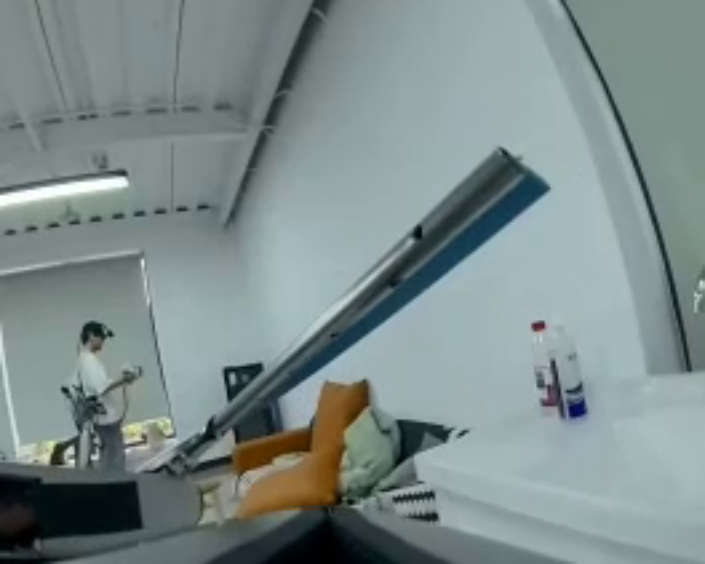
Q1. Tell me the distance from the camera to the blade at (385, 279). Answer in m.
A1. 0.09

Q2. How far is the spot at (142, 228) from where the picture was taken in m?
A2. 4.21

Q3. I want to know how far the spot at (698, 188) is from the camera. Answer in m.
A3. 0.78

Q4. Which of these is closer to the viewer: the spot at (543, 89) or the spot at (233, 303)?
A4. spot at (543, 89)

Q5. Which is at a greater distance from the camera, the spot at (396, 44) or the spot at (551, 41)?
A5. spot at (396, 44)

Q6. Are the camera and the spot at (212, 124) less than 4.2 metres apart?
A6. Yes

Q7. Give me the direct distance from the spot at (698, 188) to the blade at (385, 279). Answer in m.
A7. 1.08

